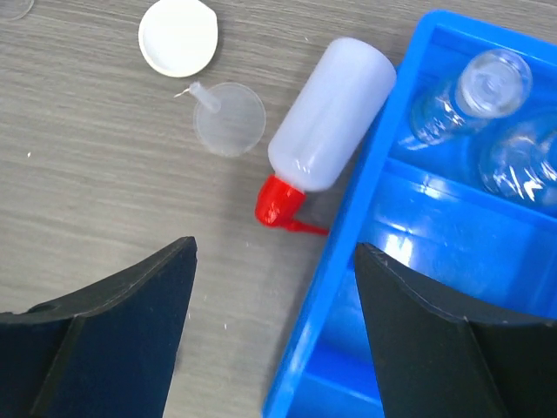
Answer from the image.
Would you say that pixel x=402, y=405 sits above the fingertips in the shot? no
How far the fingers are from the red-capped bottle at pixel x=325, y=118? 0.129 m
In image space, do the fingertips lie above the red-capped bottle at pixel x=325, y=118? no
